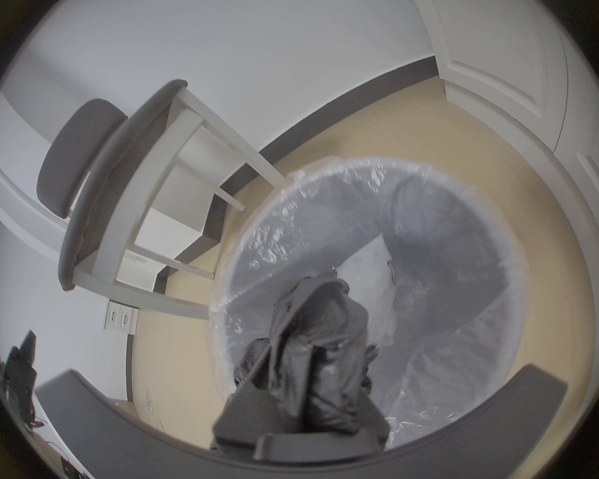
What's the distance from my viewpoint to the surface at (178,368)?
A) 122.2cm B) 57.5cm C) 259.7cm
B)
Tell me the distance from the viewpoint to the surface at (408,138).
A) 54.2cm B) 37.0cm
B)
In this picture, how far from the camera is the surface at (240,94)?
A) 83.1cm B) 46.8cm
B)
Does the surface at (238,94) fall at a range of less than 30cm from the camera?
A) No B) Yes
A)
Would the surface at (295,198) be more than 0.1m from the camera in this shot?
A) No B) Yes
B)
